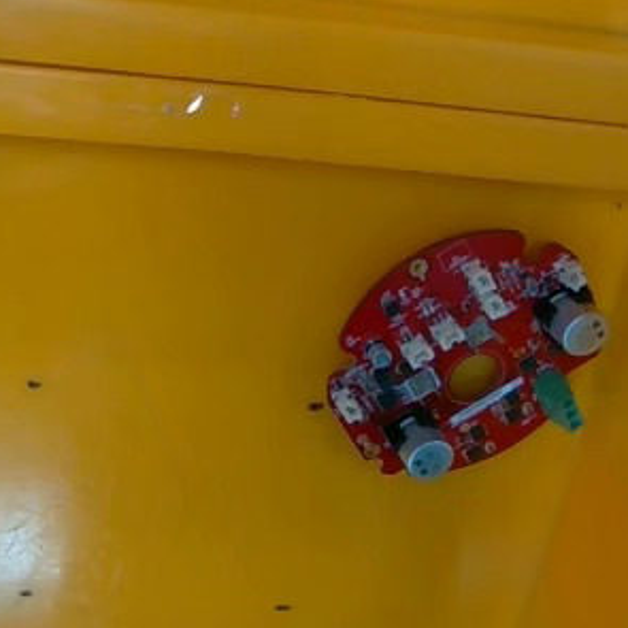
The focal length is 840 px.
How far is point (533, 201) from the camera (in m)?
0.266
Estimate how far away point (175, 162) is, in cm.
25.3
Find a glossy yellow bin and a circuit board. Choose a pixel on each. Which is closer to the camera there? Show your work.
Glossy yellow bin: at (64, 90), depth: about 18.0 cm
Circuit board: at (473, 341), depth: about 26.9 cm
Depths: 18.0 < 26.9
Closer to the camera: glossy yellow bin
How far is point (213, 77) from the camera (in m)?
0.182
